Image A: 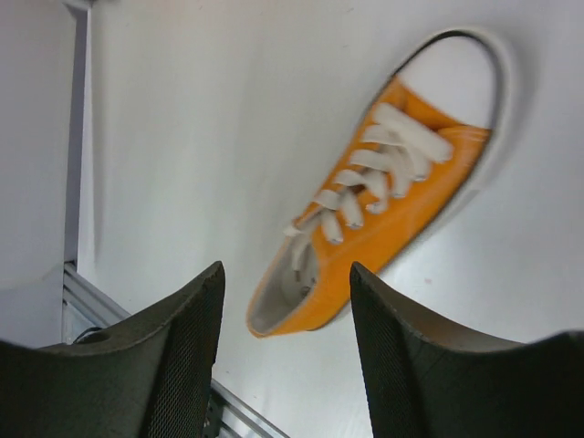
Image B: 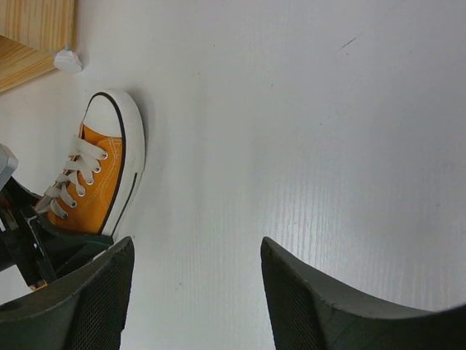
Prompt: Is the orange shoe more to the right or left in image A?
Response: right

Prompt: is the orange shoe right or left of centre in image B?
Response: left

